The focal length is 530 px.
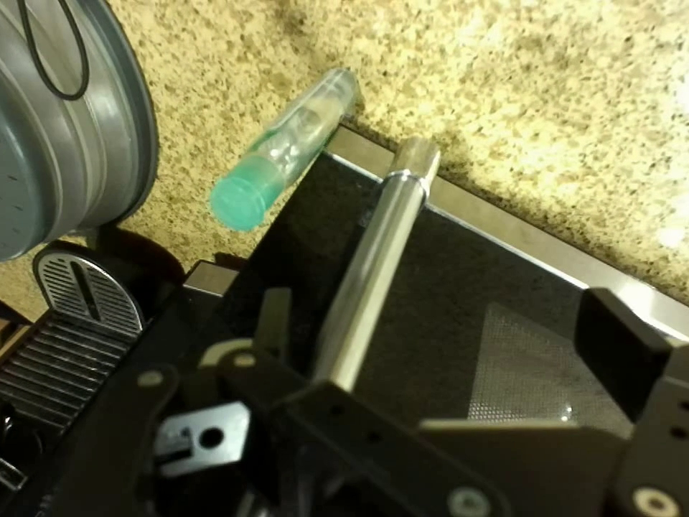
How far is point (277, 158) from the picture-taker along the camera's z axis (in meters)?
0.22

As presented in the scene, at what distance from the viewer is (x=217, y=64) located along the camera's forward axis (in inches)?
11.90

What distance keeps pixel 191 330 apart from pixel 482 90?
225mm

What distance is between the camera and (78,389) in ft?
1.29

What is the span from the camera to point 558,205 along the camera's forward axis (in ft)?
0.96

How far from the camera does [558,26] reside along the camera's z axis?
23.5cm

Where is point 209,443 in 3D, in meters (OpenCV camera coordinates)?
(-0.029, 0.040, 0.114)

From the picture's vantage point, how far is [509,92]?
0.855ft

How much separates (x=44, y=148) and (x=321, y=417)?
0.903 ft

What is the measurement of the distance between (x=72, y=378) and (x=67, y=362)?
0.02m

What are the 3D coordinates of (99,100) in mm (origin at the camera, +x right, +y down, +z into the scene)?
(-144, -93, 309)

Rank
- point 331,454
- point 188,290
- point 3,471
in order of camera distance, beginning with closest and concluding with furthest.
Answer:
point 331,454 < point 3,471 < point 188,290

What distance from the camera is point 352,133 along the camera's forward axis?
27.6cm

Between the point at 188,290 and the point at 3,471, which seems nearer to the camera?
the point at 3,471

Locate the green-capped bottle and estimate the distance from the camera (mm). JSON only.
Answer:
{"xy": [288, 150], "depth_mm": 220}

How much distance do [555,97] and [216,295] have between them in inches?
9.46

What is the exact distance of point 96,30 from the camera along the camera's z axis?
29.8 cm

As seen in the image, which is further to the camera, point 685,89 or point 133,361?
point 133,361
